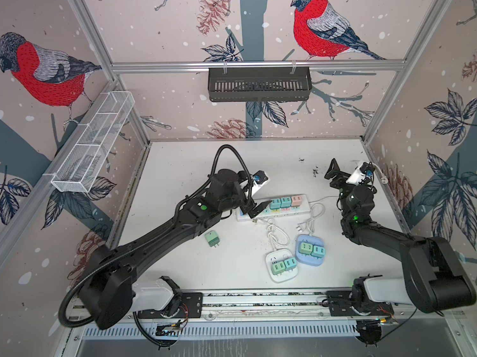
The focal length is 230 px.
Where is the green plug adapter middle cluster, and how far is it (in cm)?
(278, 268), 75.5 cm
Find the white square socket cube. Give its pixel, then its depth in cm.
(281, 265), 75.9 cm
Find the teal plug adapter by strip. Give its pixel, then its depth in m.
(319, 251), 0.787 m
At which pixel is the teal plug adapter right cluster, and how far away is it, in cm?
(290, 264), 76.3 cm
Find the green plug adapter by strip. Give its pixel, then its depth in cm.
(305, 248), 79.7 cm
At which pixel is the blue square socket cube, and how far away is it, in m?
(301, 259), 0.820 m
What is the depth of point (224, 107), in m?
1.141
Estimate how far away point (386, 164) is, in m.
1.108
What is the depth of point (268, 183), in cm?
67.7
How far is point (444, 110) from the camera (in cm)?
74.9
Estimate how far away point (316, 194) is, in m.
1.018
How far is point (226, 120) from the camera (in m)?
1.194
